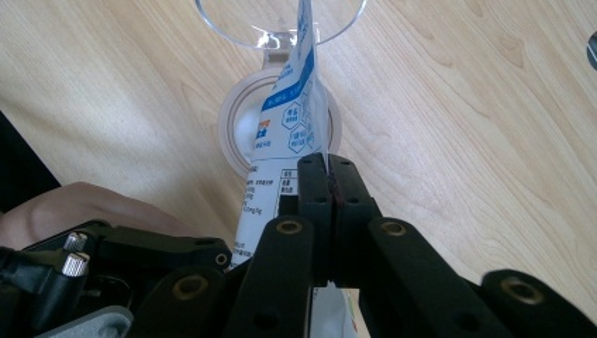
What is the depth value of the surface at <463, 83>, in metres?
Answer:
approximately 0.305 m
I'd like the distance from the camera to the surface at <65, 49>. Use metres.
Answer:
approximately 0.270 m
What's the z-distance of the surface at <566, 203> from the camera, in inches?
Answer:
approximately 12.4 in
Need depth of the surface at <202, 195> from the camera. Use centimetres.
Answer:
approximately 28.0 cm
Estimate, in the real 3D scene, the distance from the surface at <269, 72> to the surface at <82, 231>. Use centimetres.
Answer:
approximately 13.4 cm
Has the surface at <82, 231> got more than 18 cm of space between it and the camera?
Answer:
no
